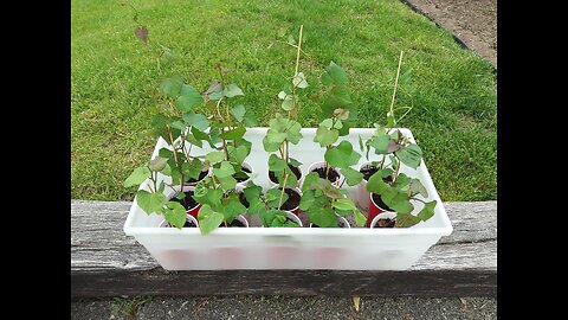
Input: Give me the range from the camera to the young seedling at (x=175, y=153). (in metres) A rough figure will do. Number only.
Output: 1.6
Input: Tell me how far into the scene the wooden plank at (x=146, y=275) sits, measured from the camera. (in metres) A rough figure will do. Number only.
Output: 1.7
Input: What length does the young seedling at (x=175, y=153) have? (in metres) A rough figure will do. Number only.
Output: 0.3
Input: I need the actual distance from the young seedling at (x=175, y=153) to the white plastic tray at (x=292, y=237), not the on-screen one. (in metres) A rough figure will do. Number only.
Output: 0.3
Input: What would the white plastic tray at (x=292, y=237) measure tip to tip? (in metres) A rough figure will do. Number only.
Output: 0.7
